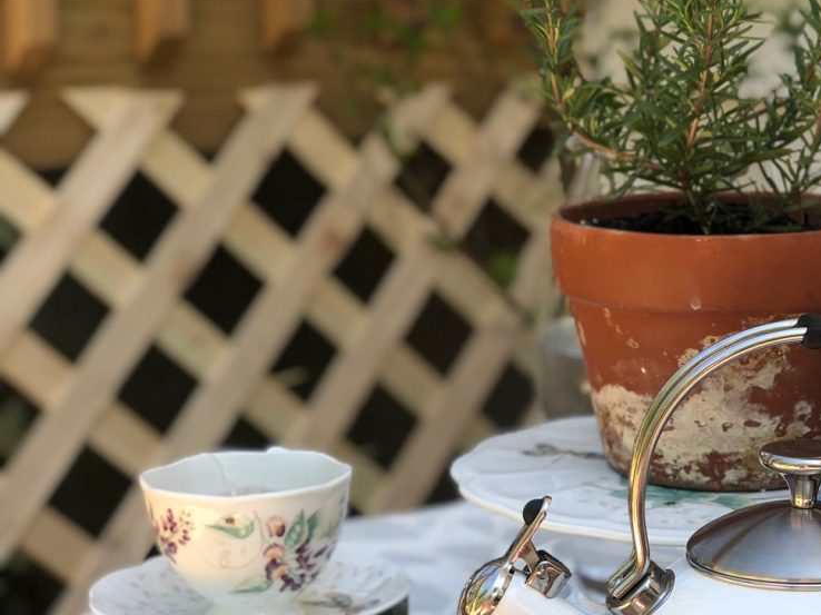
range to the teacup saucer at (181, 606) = 151 cm
